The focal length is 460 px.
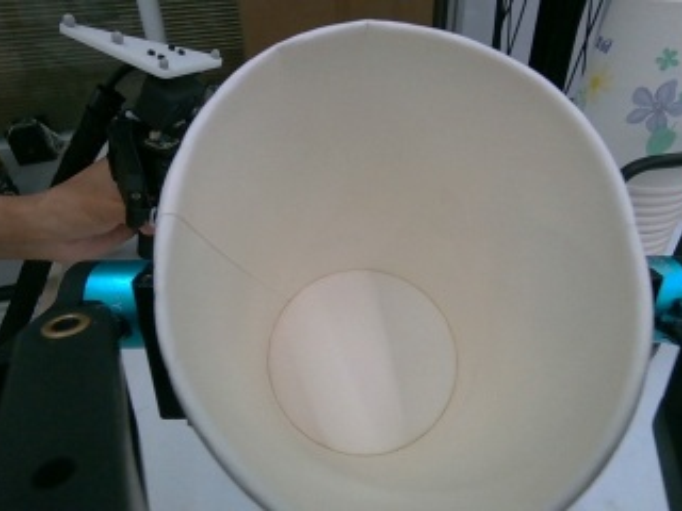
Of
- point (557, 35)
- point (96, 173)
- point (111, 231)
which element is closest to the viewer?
point (96, 173)

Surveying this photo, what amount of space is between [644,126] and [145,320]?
8.90 inches

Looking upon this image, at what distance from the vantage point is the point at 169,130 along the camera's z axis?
30.3 centimetres

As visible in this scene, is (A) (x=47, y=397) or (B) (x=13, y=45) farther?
(B) (x=13, y=45)

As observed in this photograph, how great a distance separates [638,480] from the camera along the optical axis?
216 millimetres

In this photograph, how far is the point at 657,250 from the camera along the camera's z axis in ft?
0.805

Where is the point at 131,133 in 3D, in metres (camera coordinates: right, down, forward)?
(-0.132, -0.077, 0.290)

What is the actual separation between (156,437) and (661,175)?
282 millimetres

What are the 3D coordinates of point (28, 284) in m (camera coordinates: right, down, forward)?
(-0.236, 0.022, 0.346)

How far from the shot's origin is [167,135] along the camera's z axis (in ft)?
0.993

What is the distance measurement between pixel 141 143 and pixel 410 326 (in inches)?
9.75

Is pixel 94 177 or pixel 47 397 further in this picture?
pixel 94 177

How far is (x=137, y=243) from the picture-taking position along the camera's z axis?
1.340ft

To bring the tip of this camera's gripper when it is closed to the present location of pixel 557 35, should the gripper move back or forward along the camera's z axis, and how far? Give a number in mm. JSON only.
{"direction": "forward", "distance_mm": 1463}

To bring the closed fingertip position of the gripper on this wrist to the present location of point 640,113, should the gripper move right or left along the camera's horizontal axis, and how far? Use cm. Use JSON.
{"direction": "right", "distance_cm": 12.7}

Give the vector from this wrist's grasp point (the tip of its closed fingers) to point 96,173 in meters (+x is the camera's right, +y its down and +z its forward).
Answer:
(-0.174, -0.062, 0.200)

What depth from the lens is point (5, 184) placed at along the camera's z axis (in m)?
1.808

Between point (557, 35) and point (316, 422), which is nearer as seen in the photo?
point (316, 422)

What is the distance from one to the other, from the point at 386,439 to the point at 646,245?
207 mm

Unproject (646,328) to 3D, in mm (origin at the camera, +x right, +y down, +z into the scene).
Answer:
(45, 11, 69)

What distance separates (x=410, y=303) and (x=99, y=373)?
0.243ft

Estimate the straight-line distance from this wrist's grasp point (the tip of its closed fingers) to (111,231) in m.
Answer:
0.301

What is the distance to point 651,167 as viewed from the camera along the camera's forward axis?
0.202 meters

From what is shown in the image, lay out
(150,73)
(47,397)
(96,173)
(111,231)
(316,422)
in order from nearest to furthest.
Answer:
(47,397), (316,422), (150,73), (96,173), (111,231)

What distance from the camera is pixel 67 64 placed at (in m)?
1.835

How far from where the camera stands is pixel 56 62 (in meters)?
1.813

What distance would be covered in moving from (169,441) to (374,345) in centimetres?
17.8
